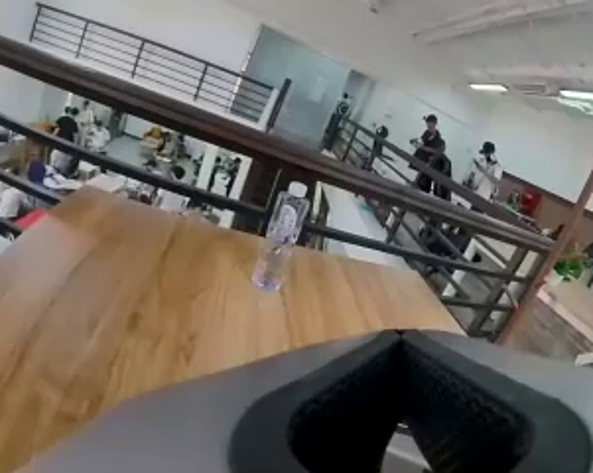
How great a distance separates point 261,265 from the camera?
634 mm

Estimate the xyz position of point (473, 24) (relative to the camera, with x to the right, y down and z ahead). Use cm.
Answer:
(241.4, -313.9, 313.2)

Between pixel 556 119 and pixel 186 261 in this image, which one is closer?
pixel 186 261

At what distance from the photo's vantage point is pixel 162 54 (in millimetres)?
5094

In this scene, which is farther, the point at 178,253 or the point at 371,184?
the point at 371,184

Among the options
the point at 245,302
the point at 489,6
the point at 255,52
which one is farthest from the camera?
the point at 255,52

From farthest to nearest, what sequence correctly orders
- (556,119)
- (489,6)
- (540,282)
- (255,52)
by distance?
(255,52) > (556,119) > (489,6) > (540,282)

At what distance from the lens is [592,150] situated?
293.5cm

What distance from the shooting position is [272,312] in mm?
598

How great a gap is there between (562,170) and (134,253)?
5.465 metres

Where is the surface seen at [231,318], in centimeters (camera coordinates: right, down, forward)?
(-11.7, 14.3, 55.2)

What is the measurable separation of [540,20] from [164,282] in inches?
172.17

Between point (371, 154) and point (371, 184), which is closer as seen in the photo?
point (371, 184)

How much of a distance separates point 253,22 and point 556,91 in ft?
18.046

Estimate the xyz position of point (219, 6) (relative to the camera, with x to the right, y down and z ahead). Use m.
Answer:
(-1.735, -4.124, 4.813)

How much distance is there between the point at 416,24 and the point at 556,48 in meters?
2.978

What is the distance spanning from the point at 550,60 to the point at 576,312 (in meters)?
4.175

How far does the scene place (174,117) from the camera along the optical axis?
0.786 m

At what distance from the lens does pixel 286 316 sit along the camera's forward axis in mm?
598

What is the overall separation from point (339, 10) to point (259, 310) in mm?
6313

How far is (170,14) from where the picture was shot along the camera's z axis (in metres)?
4.788

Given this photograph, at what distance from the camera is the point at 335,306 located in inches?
26.31

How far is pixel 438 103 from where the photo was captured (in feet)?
17.508
